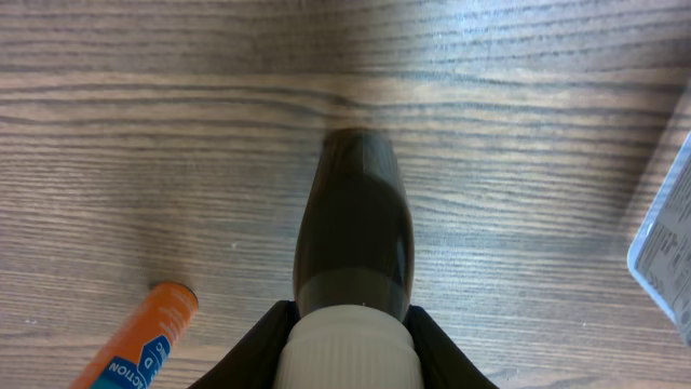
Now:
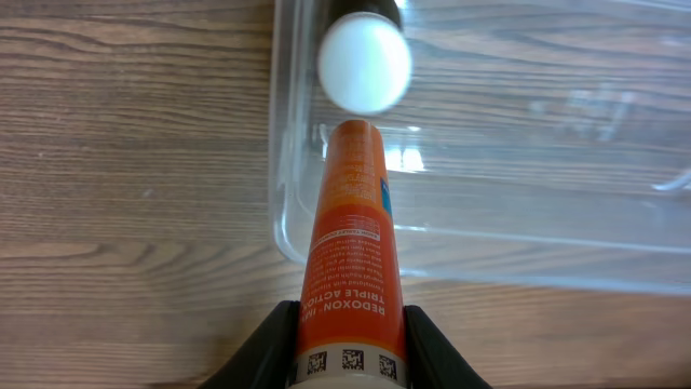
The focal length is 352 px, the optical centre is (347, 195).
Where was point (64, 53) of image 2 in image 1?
[300, 118]
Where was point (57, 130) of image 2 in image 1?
[263, 216]
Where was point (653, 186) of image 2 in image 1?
out of view
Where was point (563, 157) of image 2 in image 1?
out of view
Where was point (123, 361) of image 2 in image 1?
out of view
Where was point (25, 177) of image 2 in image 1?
[208, 271]
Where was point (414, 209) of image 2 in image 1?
out of view
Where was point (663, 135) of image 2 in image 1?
out of view
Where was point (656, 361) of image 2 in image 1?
out of view
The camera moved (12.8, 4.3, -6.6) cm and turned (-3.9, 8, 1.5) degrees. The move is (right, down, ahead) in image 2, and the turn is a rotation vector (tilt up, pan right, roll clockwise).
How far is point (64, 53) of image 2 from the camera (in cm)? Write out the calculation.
Same point in image 1: (300, 118)
Lens distortion: small
With the camera's turn undone = (300, 118) rotated by (3.9, -8, -1.5) degrees = (245, 92)
Disparity in x = 245 - 64 = 181 px
Pixels from centre = 245 - 347 = -102 px
Depth = (focal length * move right - pixels from centre * move ahead) / disparity = (352 * 12.8 - (-102) * (-6.6)) / 181 = (4505.6 - 673.2) / 181 = 3832.4 / 181 = 21.2 cm
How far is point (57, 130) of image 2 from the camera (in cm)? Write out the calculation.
Same point in image 1: (263, 216)
Lens distortion: small
With the camera's turn undone = (263, 216) rotated by (3.9, -8, -1.5) degrees = (209, 195)
Disparity in x = 209 - 57 = 152 px
Pixels from centre = 209 - 347 = -138 px
Depth = (focal length * move right - pixels from centre * move ahead) / disparity = (352 * 12.8 - (-138) * (-6.6)) / 152 = (4505.6 - 910.8) / 152 = 3594.8 / 152 = 23.7 cm
